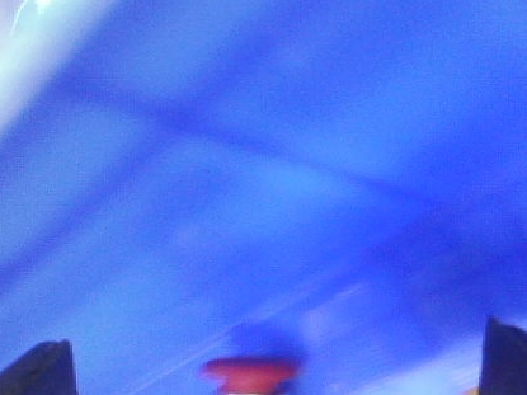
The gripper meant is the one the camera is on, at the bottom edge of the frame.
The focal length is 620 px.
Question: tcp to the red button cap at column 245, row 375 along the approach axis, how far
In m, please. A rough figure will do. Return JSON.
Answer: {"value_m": 0.10}

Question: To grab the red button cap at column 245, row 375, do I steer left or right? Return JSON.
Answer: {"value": "left"}

